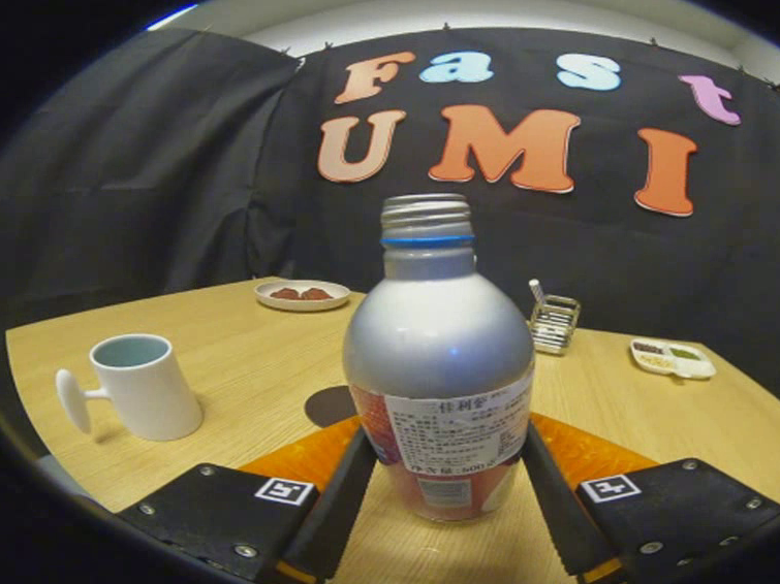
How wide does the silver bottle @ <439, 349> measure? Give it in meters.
0.061 m
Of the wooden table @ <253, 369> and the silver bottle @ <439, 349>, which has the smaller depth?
The silver bottle
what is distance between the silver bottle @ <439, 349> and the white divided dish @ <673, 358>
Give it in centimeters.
58.5 cm
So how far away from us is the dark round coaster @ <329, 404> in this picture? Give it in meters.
0.327 m
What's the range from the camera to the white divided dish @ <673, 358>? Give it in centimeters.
49.1 cm
